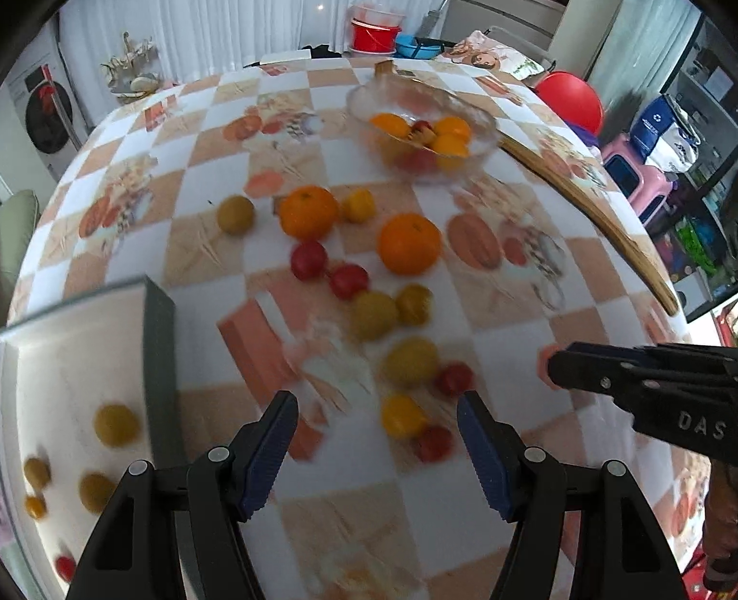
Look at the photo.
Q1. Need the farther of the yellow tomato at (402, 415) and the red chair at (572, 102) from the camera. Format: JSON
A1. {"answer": "red chair"}

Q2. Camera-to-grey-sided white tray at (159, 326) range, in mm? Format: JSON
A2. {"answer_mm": 133}

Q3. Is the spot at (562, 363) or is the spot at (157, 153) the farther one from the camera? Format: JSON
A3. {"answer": "spot at (157, 153)"}

